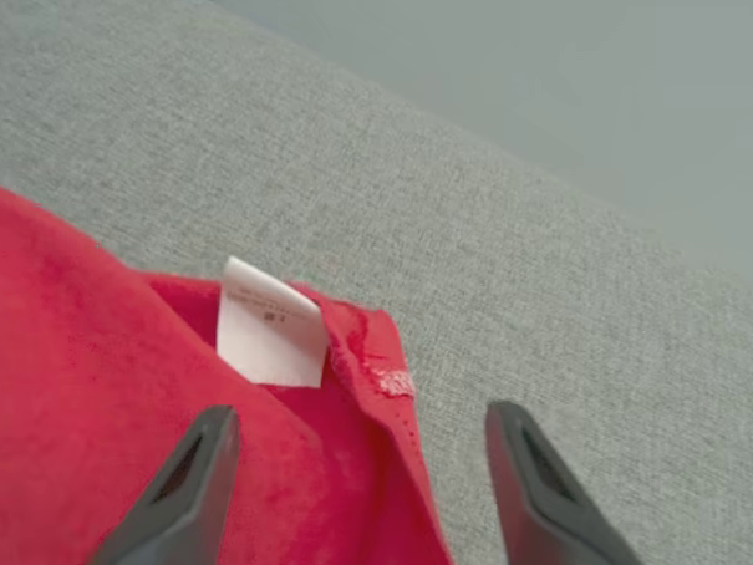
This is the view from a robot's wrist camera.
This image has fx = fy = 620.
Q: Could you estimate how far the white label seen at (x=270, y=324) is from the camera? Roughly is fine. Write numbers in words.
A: One hundred thirty-nine millimetres.
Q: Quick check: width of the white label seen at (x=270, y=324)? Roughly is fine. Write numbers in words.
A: Twenty-five millimetres.
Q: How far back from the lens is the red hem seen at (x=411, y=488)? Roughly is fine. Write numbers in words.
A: One hundred thirty-five millimetres.
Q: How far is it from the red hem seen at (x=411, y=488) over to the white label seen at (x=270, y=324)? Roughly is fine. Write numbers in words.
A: Forty-eight millimetres.
